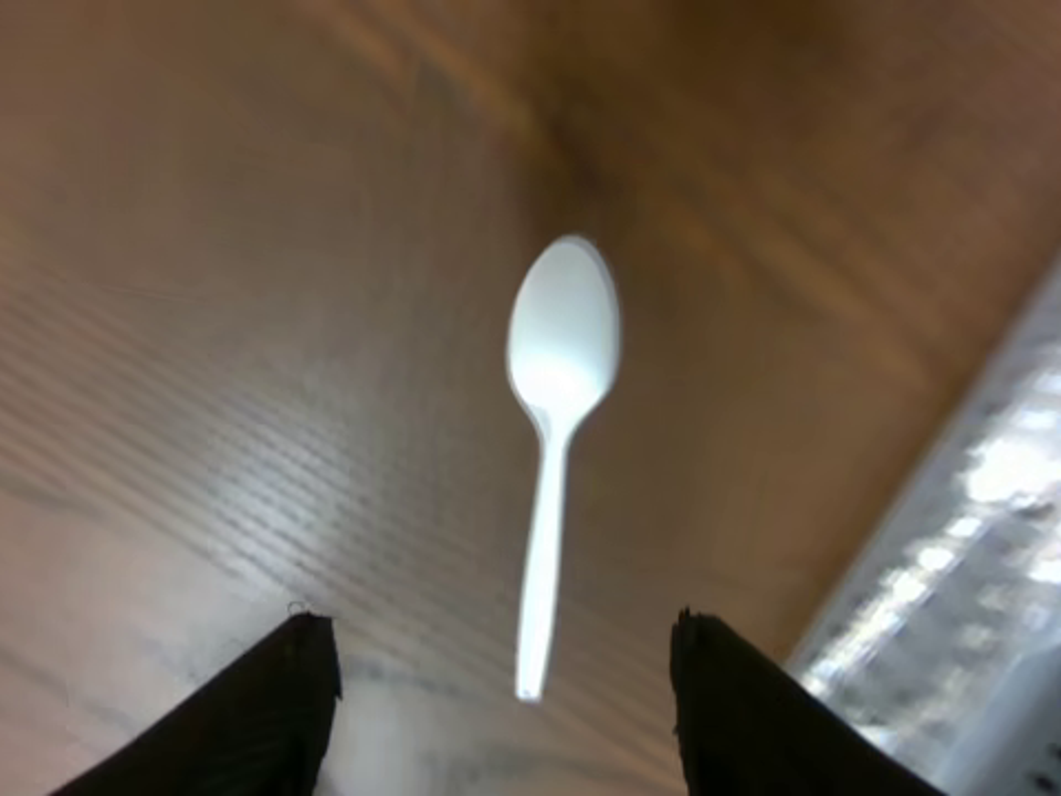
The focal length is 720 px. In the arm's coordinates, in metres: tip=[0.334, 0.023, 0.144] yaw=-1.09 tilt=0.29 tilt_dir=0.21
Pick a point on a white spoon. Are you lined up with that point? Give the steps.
White spoon: pixel (562, 352)
Where the gripper would land: (456, 417)
Error right in the picture: about 0.036 m
Error up in the picture: about 0.023 m
Picture right, in the arm's axes = (cos(yaw), sin(yaw)) = (cos(-1.09), sin(-1.09)) = (0.462, -0.887)
Picture up, in the arm's axes = (-sin(yaw), cos(yaw)) = (0.887, 0.462)
Move = error right * picture right + error up * picture up = 0.036 * (0.462, -0.887) + 0.023 * (0.887, 0.462) = (0.037, -0.021) m
Target = tip + move = (0.334, 0.023) + (0.037, -0.021) = (0.371, 0.002) m
Length of the move = sqrt(0.037^2 + (-0.021)^2) = 0.043 m
Lined up (within 0.02 m)? 0.043 >= 0.02, so no
